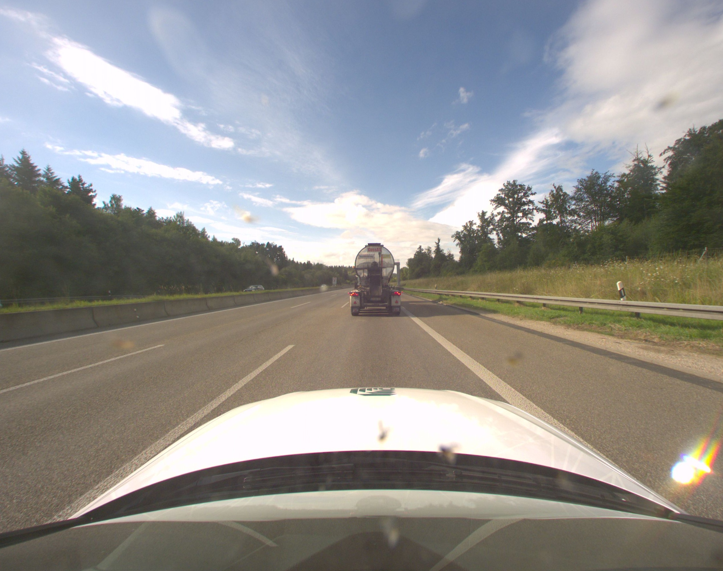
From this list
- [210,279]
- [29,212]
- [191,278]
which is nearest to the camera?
[29,212]

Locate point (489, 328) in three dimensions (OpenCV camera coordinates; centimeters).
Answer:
(420, 140, 893)

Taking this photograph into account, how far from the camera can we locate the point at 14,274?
2549 centimetres

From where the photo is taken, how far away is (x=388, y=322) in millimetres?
10851

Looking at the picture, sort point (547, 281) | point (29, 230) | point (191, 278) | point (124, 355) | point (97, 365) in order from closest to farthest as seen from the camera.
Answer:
point (97, 365) < point (124, 355) < point (547, 281) < point (29, 230) < point (191, 278)

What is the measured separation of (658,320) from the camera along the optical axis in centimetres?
749

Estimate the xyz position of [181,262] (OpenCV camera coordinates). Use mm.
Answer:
(-30030, -3865, 46798)

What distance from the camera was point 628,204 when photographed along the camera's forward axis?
58365 mm

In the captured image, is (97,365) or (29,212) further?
(29,212)

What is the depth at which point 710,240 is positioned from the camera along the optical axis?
26296 mm

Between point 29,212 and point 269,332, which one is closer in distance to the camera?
point 269,332

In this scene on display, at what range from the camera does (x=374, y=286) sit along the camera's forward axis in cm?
1345

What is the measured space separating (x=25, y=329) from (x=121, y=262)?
114 feet

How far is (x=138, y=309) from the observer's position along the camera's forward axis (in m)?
12.6

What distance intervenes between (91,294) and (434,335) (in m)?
40.6

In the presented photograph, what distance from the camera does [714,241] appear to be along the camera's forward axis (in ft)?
84.6

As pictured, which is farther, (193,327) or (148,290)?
(148,290)

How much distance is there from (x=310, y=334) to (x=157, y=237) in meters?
47.5

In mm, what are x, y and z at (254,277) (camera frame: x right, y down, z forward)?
(-28485, -2069, 74305)

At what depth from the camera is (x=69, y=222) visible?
1181 inches

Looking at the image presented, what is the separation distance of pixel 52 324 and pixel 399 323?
1160 cm

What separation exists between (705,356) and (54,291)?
44.4 meters

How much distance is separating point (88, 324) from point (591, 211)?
91616mm
